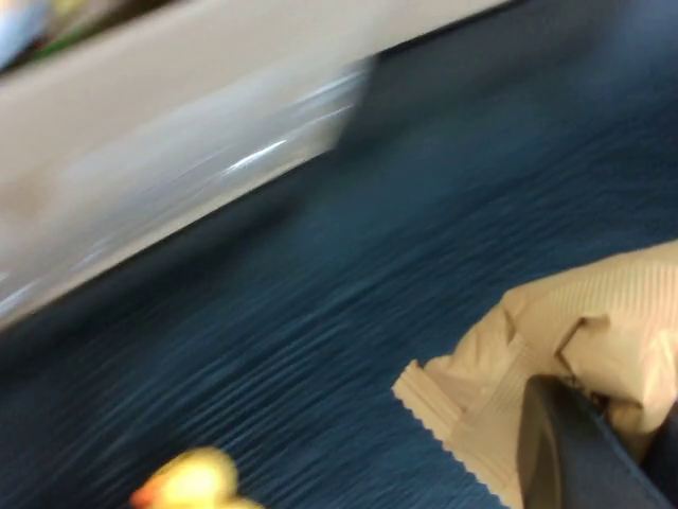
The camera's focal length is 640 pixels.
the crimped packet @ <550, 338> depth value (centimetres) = 11.3
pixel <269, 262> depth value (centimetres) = 31.8
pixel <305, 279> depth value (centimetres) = 31.8
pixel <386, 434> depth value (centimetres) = 30.3
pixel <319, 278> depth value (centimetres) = 31.9
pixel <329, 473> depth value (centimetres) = 29.5
